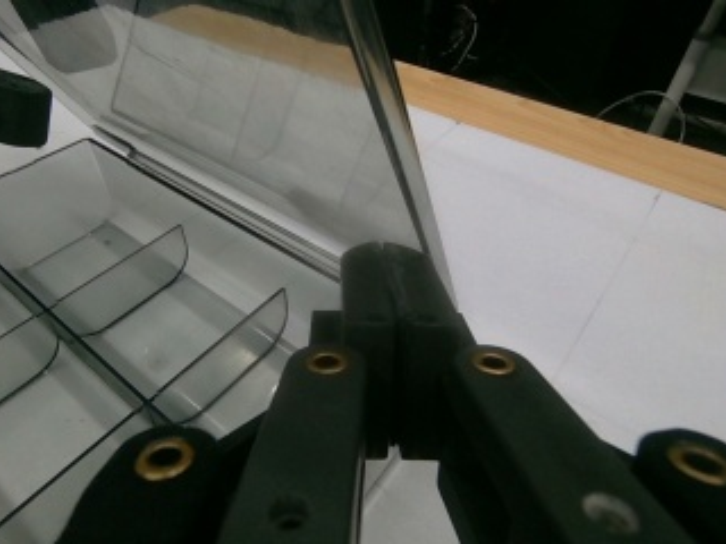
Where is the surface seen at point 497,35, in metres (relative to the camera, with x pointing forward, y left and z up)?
(1.622, -0.439, 0.774)

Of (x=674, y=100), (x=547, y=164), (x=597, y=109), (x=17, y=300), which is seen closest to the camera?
(x=17, y=300)

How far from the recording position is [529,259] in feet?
0.737

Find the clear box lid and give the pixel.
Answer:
(237,103)

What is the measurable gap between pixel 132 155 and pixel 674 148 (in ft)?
1.082

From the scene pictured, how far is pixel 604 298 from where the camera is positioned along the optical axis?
209mm

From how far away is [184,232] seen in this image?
0.202 meters

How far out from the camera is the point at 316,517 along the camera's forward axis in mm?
45

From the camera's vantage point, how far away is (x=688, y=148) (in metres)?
0.331

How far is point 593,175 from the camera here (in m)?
0.273

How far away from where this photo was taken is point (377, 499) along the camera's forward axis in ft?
0.485

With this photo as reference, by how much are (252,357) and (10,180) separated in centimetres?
12.3

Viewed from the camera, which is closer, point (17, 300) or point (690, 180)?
point (17, 300)

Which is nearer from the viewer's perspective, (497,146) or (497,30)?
(497,146)

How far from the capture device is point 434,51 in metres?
1.624

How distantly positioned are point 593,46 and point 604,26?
5.8 centimetres

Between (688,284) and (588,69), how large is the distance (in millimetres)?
1421

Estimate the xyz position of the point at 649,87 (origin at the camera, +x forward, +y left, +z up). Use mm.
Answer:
(1373, -783, 506)
